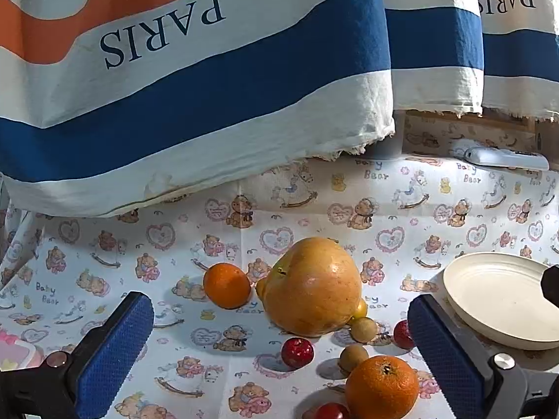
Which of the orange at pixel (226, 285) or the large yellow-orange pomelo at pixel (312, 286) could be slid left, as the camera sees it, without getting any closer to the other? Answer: the orange
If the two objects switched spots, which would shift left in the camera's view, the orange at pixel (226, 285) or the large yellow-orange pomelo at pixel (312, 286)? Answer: the large yellow-orange pomelo
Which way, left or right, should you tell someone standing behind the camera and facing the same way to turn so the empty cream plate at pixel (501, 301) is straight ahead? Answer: right
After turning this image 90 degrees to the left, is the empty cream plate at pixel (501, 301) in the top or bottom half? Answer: top
